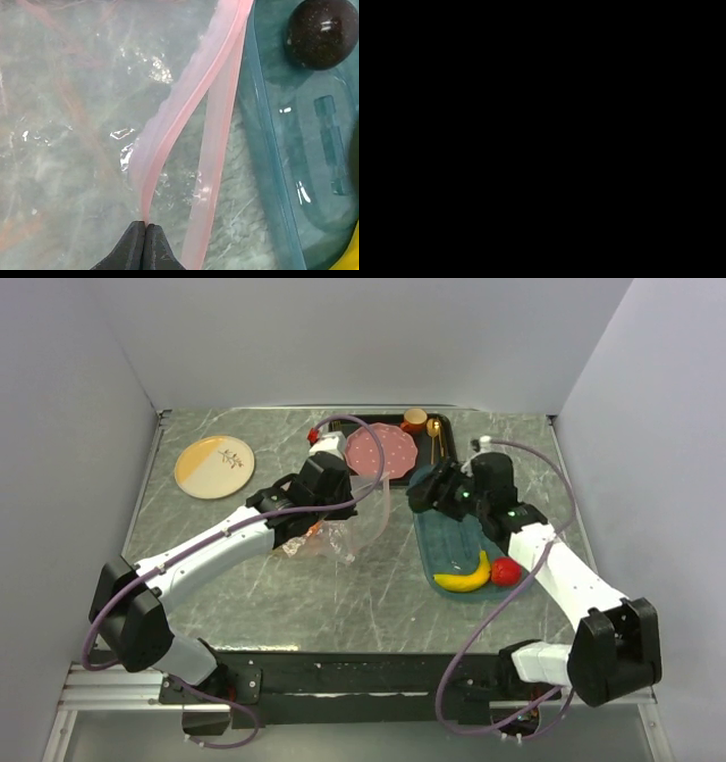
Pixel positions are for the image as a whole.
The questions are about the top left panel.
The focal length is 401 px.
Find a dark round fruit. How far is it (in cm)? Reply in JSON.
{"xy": [323, 31], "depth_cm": 34.1}
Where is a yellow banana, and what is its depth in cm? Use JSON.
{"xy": [354, 261], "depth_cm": 38.0}
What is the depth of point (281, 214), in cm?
32.0
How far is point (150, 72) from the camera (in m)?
0.345
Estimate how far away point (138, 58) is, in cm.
34.2
